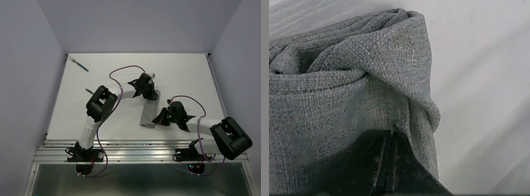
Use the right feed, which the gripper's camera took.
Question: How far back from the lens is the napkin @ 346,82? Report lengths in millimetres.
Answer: approximately 106 millimetres

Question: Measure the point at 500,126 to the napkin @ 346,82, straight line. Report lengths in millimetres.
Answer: approximately 146 millimetres

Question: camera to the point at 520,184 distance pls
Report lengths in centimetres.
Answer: approximately 25.9 centimetres

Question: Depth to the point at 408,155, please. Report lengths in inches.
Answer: approximately 4.3 inches

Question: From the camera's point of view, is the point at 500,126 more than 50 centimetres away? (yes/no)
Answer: no

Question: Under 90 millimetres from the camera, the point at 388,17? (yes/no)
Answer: no

